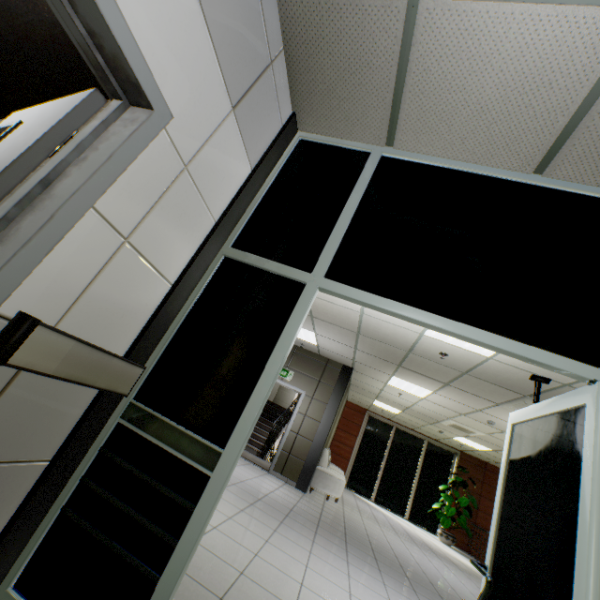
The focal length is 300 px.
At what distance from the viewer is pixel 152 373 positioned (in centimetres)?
173

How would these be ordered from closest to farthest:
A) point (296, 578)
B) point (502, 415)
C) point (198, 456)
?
point (198, 456) < point (296, 578) < point (502, 415)

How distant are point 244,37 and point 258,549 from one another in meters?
4.28

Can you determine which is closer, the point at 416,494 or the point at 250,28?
the point at 250,28

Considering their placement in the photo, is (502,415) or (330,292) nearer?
(330,292)

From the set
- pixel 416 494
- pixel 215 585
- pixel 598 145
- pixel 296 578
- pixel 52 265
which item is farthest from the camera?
pixel 416 494

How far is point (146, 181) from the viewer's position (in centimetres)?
138

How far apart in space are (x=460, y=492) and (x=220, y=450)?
46.7ft

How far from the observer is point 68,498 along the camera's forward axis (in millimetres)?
1489

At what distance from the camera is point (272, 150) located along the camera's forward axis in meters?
2.24

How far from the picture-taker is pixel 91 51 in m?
1.13

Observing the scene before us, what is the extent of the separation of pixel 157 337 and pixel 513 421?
251 cm

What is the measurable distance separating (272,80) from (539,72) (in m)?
1.53

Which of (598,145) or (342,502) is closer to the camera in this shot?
(598,145)

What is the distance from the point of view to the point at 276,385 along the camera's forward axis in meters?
14.0

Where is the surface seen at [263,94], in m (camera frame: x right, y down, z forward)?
(-0.24, -1.35, 1.97)

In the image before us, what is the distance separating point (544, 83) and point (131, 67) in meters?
2.02

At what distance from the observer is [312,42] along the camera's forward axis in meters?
1.90

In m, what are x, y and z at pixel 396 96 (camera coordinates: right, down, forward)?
(0.63, -1.34, 1.97)

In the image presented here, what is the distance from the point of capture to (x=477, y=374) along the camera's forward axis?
520cm

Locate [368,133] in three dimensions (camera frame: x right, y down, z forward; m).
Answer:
(0.52, -1.25, 2.26)

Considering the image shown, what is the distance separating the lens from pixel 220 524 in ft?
10.7

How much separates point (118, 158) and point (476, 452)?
556 inches
